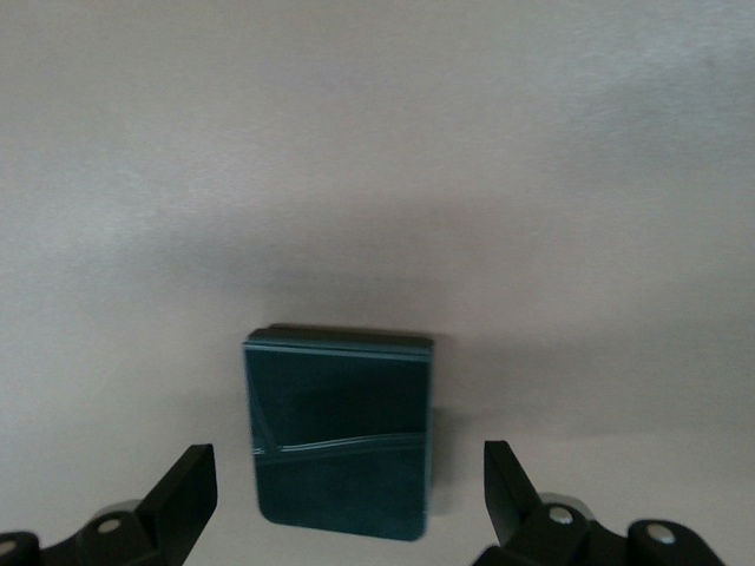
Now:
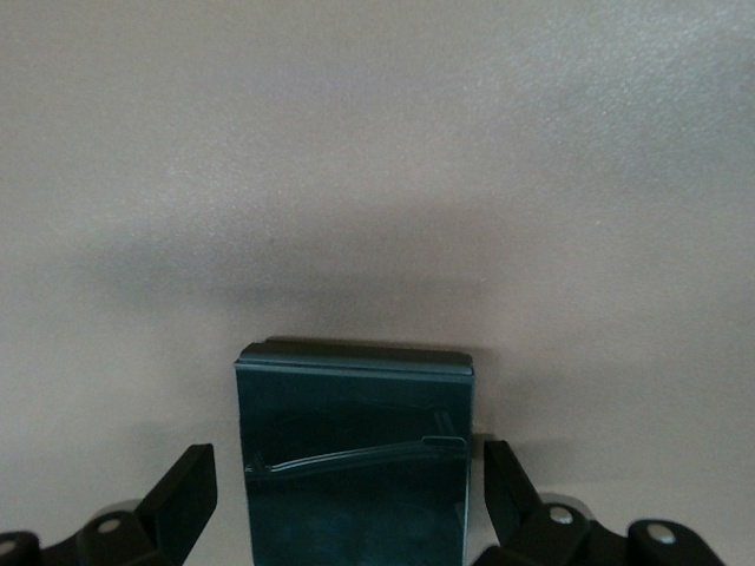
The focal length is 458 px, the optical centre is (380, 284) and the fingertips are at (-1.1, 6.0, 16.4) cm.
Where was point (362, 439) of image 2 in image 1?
[345, 407]
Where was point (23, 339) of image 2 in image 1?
[70, 324]
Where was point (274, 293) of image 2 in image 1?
[275, 288]
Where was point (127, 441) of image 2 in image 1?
[157, 409]
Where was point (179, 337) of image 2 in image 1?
[199, 324]
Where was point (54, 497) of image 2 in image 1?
[95, 457]
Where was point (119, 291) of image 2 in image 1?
[150, 286]
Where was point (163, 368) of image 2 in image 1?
[185, 349]
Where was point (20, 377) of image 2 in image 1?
[68, 356]
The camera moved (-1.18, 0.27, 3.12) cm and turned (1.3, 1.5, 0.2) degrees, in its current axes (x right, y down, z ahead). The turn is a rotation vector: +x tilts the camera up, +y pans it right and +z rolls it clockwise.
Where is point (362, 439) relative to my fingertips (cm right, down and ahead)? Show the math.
In image 1: (345, 407)
Lens distortion: small
With the camera's turn undone = (345, 407) rotated by (-1.3, -1.5, -0.2) degrees = (333, 419)
Parallax in x = 333 - 362 = -29 px
Pixels from centre = 333 - 380 = -47 px
Depth = (focal length * move right - pixels from centre * move ahead) / parallax = (458 * (-1.18) - (-47) * 3.12) / (-29) = (-540.44 - (-146.64)) / (-29) = -393.8 / (-29) = 13.6 cm
Right of the camera = (x - centre x) * depth / focal length = (362 - 380) * 13.6 / 458 = -0.5 cm
Down from the camera = (y - centre y) * depth / focal length = (439 - 284) * 13.6 / 458 = 4.6 cm
Offset = (right, down, depth) - fingertips = (-0.5, 4.6, 13.6) - (-1.1, 6.0, 16.4) = (0.6, -1.4, -2.8) cm
Between the fingers? maybe
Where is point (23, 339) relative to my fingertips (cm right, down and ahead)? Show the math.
In image 1: (70, 324)
Lens distortion: small
With the camera's turn undone = (70, 324) rotated by (-1.3, -1.5, -0.2) degrees = (52, 336)
Parallax in x = 52 - 23 = 29 px
Pixels from centre = 52 - 380 = -328 px
Depth = (focal length * move right - pixels from centre * move ahead) / parallax = (458 * (-1.18) - (-328) * 3.12) / 29 = (-540.44 - (-1023.36)) / 29 = 482.92 / 29 = 16.7 cm
Right of the camera ≈ -13.2 cm
Down from the camera ≈ 2.0 cm
Offset = (right, down, depth) - fingertips = (-13.2, 2.0, 16.7) - (-1.1, 6.0, 16.4) = (-12.1, -4.0, 0.3) cm
Between the fingers? no
